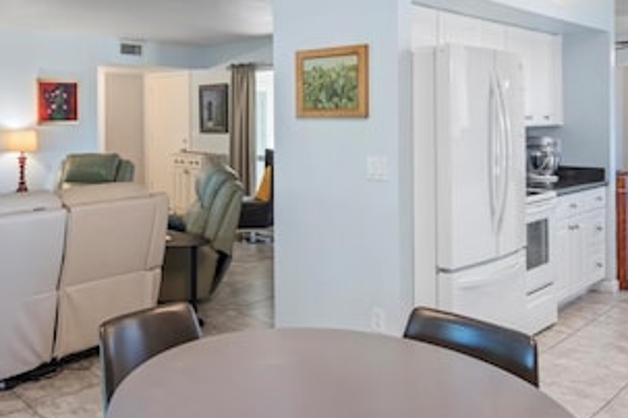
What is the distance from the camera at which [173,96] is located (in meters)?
8.26

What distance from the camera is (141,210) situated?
336 cm

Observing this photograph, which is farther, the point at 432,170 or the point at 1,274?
the point at 432,170

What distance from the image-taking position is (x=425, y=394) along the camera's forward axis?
170cm

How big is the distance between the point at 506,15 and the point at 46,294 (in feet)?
11.3

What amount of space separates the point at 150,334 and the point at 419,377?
0.82 metres

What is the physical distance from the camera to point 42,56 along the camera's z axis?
21.4 ft

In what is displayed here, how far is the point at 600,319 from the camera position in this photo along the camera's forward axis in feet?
15.9

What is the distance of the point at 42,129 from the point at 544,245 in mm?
5142

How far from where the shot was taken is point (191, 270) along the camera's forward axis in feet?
14.3

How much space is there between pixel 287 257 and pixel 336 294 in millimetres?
354

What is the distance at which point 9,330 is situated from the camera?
2965 mm

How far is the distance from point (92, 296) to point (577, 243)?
3490 mm

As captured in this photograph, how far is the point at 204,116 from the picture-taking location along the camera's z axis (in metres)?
8.04

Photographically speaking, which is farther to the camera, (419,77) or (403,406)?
(419,77)

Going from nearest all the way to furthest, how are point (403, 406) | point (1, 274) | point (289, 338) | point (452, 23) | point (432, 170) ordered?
point (403, 406) → point (289, 338) → point (1, 274) → point (432, 170) → point (452, 23)

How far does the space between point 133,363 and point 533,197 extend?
3191 millimetres

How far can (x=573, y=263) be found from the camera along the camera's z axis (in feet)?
16.4

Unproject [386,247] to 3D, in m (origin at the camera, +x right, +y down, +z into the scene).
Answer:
(0.33, 0.17, 3.26)

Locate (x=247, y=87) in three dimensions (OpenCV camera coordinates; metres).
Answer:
(-0.84, -1.52, 7.71)

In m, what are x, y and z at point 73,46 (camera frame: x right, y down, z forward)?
(-2.82, -1.90, 6.82)

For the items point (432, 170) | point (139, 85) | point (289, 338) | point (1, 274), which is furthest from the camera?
point (139, 85)
